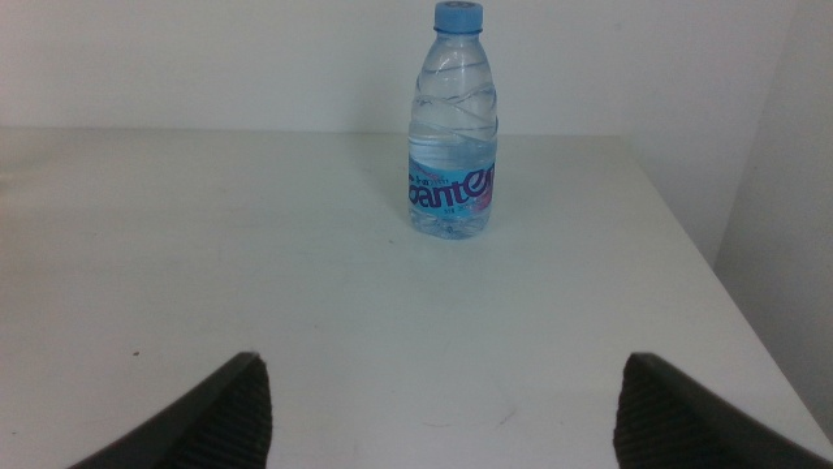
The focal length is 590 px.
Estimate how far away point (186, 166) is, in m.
0.572
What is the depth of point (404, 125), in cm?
64.5
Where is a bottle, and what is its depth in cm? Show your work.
Pixel: (452, 132)
Edge pixels: (411, 120), (496, 120)
Span in the image = 496 − 411 = 85 px
Real span ≈ 6.1 cm
Depth = focal length × real span ÷ span in the image = 590 × 6.1 ÷ 85 = 42.3 cm
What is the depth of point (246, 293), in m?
0.399
